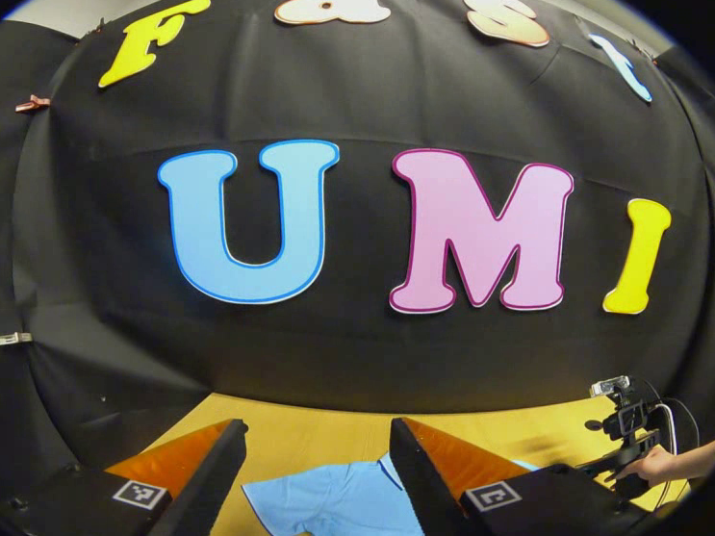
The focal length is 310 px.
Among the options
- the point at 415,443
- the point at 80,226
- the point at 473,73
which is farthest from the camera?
the point at 80,226

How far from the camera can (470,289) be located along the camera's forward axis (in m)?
0.53

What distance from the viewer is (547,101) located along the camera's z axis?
439 millimetres

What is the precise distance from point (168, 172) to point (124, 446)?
0.78 metres

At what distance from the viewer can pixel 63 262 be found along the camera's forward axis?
50.9 cm

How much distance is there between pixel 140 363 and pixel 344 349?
20.07 inches

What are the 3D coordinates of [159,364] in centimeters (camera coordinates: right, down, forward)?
(-47.7, 26.1, 60.9)

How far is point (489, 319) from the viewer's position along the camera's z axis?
0.55 metres

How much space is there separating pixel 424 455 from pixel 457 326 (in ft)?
1.57

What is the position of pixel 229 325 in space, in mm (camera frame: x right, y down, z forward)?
(-251, 128, 567)

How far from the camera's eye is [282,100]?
0.45 metres

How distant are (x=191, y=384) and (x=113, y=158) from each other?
63.6cm

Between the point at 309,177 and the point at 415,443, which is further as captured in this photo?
the point at 309,177

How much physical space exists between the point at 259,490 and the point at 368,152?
0.66m

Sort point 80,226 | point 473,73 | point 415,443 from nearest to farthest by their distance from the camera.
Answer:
point 415,443 < point 473,73 < point 80,226

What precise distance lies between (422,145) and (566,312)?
1.537 ft

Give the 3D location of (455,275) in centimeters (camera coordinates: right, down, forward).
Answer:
(17.0, 1.3, 52.0)

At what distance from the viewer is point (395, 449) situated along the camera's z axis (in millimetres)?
130

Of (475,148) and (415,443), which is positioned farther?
(475,148)

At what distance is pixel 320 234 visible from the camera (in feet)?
1.64

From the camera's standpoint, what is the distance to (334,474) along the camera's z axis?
435mm

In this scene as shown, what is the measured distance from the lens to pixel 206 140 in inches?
18.09

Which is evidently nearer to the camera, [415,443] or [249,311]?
[415,443]
